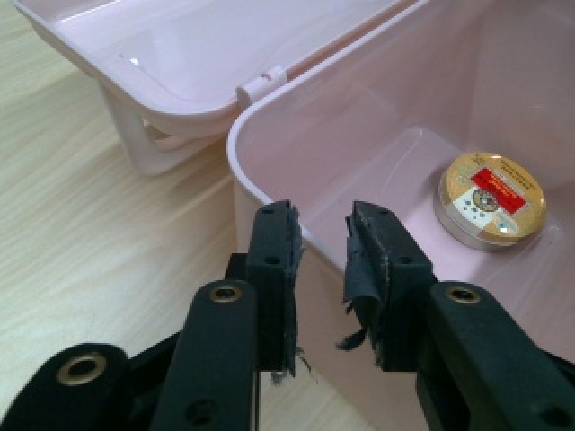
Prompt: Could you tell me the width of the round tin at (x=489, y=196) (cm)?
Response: roughly 6.8 cm

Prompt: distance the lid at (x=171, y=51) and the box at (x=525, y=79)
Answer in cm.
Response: roughly 21.5 cm

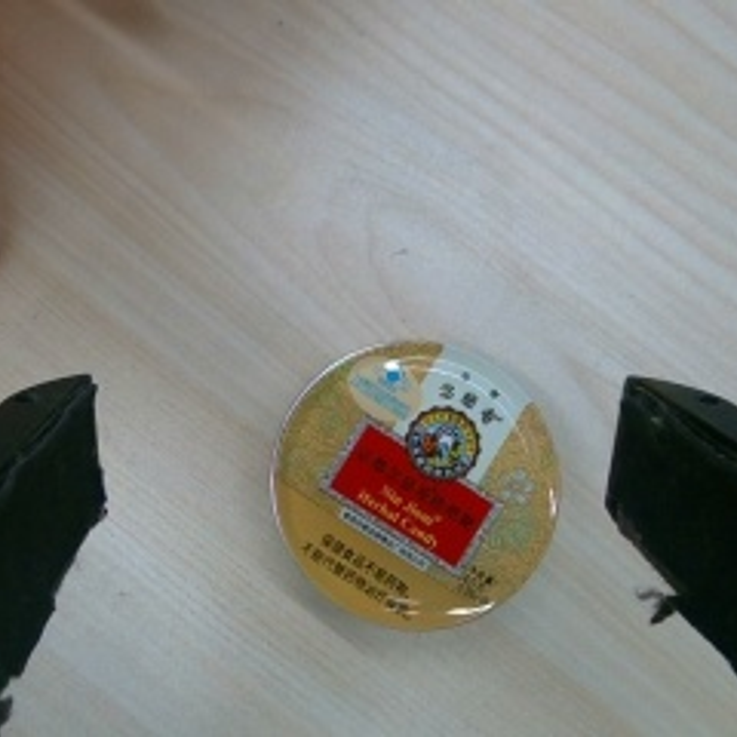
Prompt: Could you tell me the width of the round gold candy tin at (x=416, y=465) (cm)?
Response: roughly 6.9 cm

